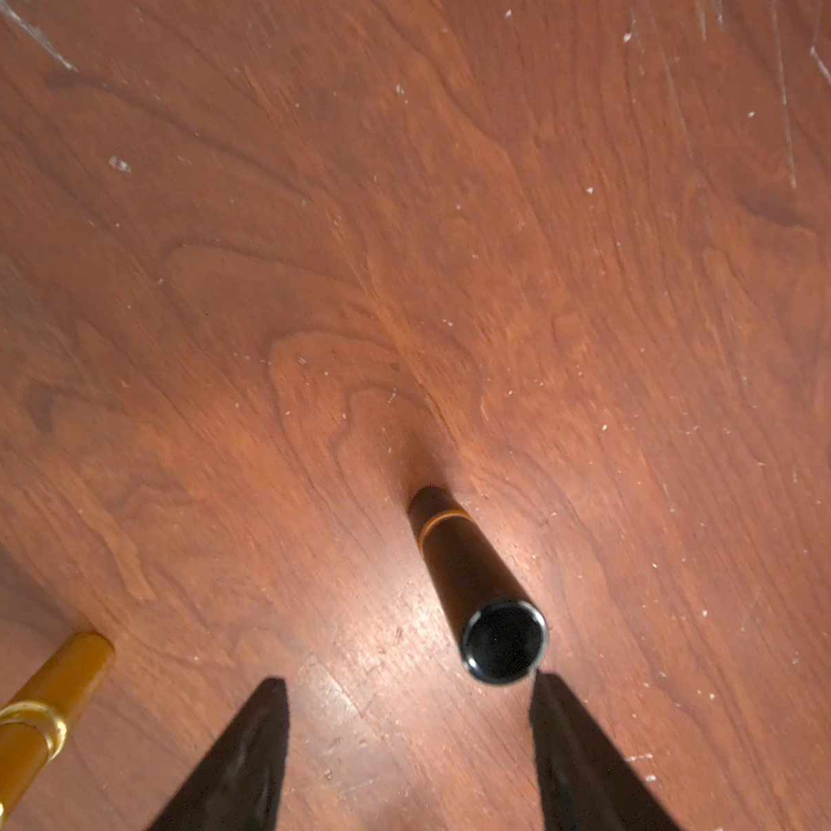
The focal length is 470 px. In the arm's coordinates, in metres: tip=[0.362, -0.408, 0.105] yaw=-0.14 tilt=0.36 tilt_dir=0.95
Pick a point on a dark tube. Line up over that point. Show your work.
Dark tube: at (496, 621)
Spot straight below the gripper: (377, 533)
Offset right in the image ≈ 0.019 m
Offset up in the image ≈ 0.010 m (as if seen from straight overhead; perspective puts the point's pixel below the landing spot)
Image right, in the arm's axes = (cos(yaw), sin(yaw)) = (cos(-0.14), sin(-0.14)) = (0.990, -0.140)
Image up, in the arm's axes = (-sin(yaw), cos(yaw)) = (0.140, 0.990)
Move = offset right × image right + offset up × image up = 0.019 × (0.990, -0.140) + 0.010 × (0.140, 0.990) = (0.020, 0.007) m
Goal = tip + move = (0.362, -0.408) + (0.020, 0.007) = (0.382, -0.401) m
Length of the move = √(0.020² + 0.007²) = 0.021 m
Lined up before the move (within 0.02 m)? 0.021 ≥ 0.02, so no
